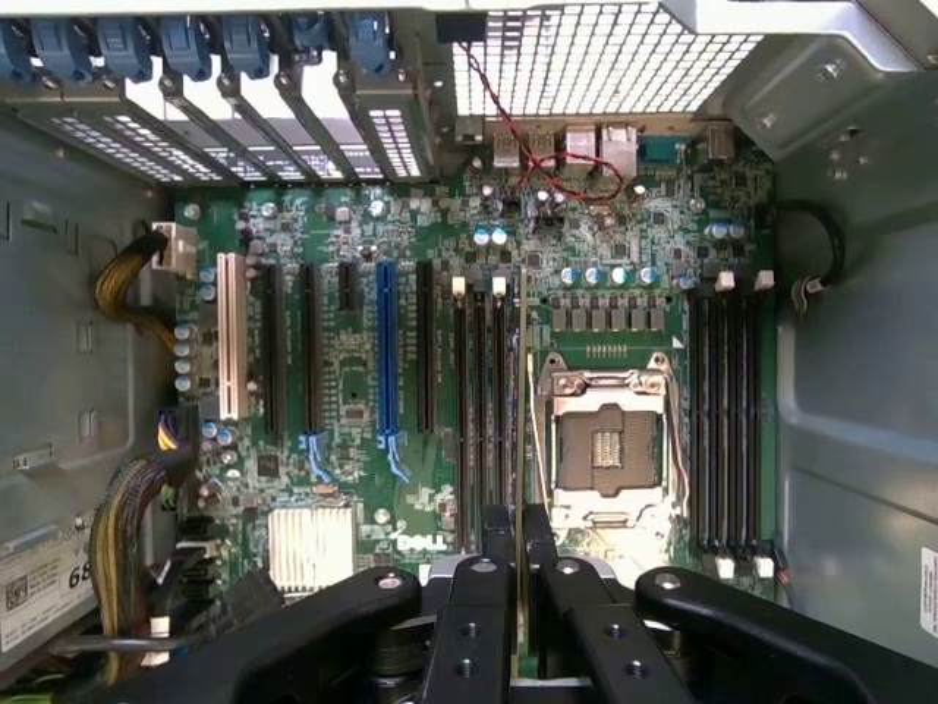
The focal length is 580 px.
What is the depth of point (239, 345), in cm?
29.9
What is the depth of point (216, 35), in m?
0.19
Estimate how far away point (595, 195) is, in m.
0.31
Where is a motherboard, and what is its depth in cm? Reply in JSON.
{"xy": [405, 358], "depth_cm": 30.8}
